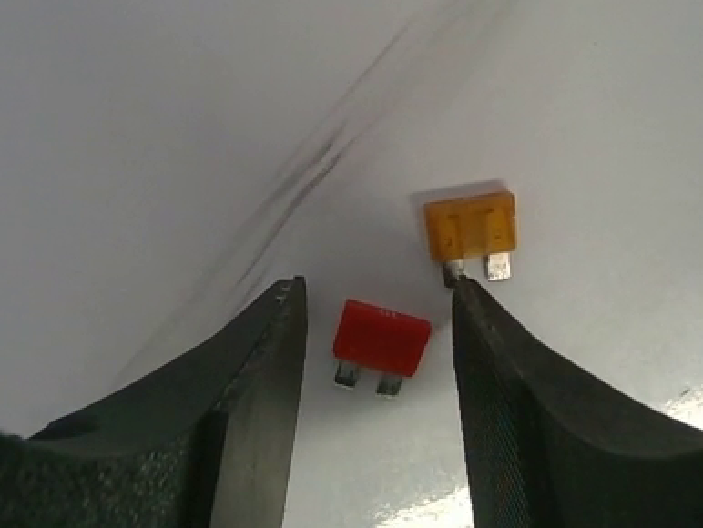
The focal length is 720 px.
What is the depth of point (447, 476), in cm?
15.8
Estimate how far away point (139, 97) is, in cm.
14.5
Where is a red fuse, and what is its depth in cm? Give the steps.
Location: (376, 337)
Endpoints: (335, 339), (417, 362)
Span in pixels = sqrt((417 - 335)^2 + (362 - 339)^2) = 85 px
Real span ≈ 1.8 cm
Depth = focal length * real span / span in pixels = 720 * 1.8 / 85 = 15.2 cm
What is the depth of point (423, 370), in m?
0.155
